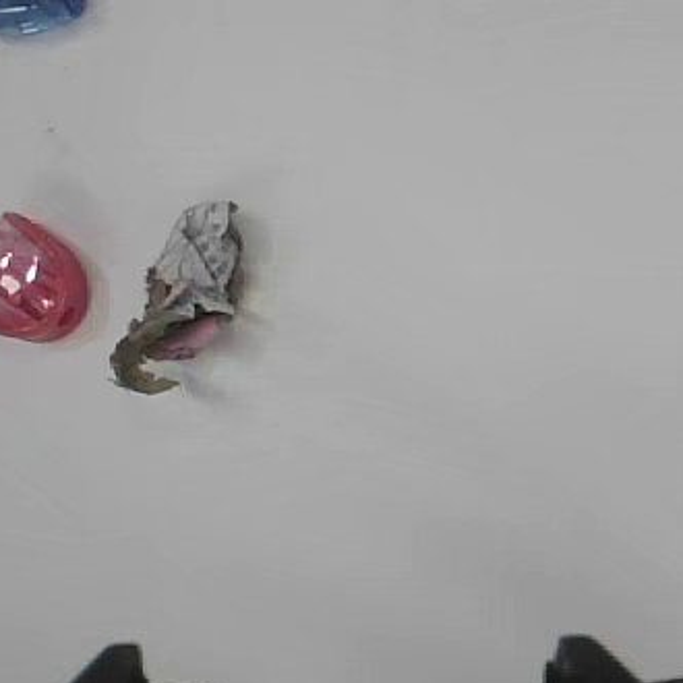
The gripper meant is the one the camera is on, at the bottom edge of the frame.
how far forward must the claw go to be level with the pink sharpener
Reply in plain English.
Around 23.2cm to go.

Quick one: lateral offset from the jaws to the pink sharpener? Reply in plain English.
10.0cm left, roughly.

